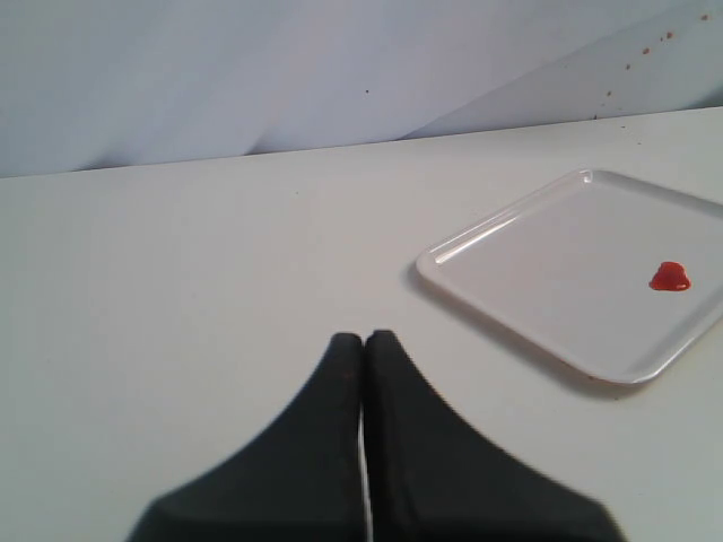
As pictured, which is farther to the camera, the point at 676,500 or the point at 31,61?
the point at 31,61

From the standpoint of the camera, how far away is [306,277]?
452mm

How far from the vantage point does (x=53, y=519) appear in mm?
290

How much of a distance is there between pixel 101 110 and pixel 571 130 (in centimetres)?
54.7

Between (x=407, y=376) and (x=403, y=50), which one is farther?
(x=403, y=50)

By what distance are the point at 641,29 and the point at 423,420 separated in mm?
670

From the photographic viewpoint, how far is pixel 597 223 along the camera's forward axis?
0.478 metres

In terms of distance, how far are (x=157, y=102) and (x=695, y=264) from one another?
22.22 inches

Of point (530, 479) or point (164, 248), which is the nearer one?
point (530, 479)

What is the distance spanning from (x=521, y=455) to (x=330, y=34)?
0.478 m

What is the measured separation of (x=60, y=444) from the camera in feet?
1.087

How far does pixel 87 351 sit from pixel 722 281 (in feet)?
1.491

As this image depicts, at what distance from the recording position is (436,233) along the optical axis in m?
0.489

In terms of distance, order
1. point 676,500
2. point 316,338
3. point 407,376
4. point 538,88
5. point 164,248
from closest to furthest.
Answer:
1. point 407,376
2. point 676,500
3. point 316,338
4. point 164,248
5. point 538,88

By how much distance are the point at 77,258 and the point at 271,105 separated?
27.4 centimetres

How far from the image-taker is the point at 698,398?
1.034 feet

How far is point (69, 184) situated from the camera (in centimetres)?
66.2

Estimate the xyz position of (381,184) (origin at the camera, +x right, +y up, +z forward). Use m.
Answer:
(0.023, 0.064, 0.583)

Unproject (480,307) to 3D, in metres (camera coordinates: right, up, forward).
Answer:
(0.085, -0.043, 0.389)

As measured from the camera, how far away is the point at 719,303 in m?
0.376

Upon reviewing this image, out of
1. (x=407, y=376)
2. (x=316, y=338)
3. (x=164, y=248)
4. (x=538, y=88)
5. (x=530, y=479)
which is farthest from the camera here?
(x=538, y=88)

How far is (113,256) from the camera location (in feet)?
1.674

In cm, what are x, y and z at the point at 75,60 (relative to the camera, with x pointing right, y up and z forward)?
(-31.1, 20.3, 61.5)
